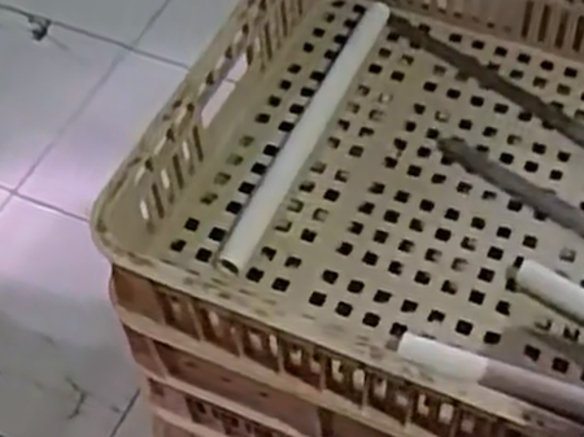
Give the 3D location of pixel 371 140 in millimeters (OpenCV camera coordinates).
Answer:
(70, -68, 858)

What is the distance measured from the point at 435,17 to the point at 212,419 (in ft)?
1.412

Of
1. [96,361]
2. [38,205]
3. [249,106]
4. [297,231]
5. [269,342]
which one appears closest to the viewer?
[269,342]

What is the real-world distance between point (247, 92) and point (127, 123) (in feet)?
3.488

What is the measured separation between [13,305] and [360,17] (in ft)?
3.169

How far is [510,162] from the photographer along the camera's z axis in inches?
32.82

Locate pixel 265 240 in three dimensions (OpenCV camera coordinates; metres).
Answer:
(-0.021, 0.018, 0.791)

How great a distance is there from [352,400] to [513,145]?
0.922 ft

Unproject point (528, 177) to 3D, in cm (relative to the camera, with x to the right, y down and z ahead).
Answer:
(20.1, -3.5, 82.6)

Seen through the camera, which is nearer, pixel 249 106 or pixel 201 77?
pixel 201 77

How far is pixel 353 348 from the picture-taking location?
0.626 meters

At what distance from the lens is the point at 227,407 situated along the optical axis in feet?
2.609

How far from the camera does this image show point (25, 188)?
185.8 cm

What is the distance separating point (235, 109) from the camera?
866 millimetres

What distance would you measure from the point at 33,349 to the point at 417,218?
99.7 centimetres

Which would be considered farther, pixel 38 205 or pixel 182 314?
pixel 38 205

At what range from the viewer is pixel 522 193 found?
0.815m

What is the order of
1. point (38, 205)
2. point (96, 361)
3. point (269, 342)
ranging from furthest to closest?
point (38, 205) > point (96, 361) > point (269, 342)

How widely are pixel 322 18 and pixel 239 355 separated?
0.367 metres

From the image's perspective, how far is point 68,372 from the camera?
5.229 feet

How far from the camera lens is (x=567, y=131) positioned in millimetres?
851

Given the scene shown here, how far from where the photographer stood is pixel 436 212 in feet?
2.627

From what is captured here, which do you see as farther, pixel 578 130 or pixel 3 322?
pixel 3 322
